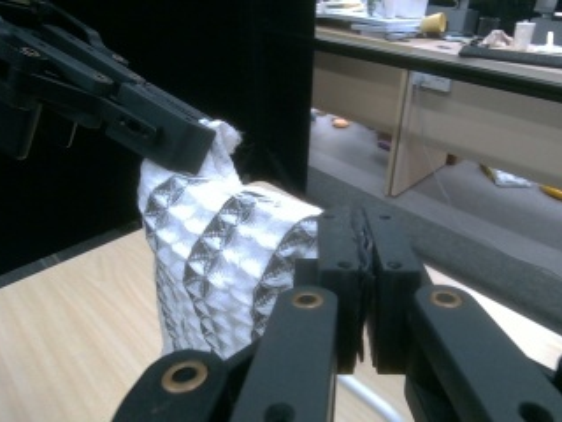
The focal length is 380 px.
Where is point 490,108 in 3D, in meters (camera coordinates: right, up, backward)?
(0.827, 0.405, -1.426)

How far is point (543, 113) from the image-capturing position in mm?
1297

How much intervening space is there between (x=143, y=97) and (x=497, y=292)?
5.017 ft

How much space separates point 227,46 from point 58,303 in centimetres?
108.1

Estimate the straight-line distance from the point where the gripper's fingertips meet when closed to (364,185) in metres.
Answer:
1.951

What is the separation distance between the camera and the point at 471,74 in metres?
1.063

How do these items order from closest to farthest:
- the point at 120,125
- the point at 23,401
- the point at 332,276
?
the point at 332,276 → the point at 120,125 → the point at 23,401

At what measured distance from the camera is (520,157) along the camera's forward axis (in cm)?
142.4

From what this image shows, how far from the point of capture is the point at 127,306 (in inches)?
20.40

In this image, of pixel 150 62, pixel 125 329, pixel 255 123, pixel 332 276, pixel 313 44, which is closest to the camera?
pixel 332 276

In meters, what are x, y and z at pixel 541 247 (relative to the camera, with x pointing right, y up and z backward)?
(1.145, -0.158, -1.566)

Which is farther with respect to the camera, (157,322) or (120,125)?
(157,322)

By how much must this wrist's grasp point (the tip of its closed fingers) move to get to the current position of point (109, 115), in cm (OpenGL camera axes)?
(-8.8, 4.5, -5.0)

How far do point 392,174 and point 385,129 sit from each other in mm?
225

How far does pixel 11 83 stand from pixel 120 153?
1.115 meters

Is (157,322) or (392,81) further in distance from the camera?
(392,81)

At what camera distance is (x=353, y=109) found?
1.887 meters

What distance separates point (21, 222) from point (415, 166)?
5.369 feet

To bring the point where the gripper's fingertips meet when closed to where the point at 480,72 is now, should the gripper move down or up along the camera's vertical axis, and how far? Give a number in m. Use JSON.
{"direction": "up", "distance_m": 0.398}

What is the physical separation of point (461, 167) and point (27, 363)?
225.3cm

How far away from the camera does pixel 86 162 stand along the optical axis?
112.7cm

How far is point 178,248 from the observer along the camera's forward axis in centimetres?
14.6

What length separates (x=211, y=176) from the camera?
0.559 feet

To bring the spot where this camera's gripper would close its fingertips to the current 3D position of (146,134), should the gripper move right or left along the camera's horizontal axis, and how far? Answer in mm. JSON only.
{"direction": "left", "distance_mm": 75}

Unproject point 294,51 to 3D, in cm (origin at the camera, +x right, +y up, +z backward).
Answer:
(5.2, 58.7, -140.9)

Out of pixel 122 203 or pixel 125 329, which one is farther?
pixel 122 203

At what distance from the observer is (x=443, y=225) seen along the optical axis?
1.707m
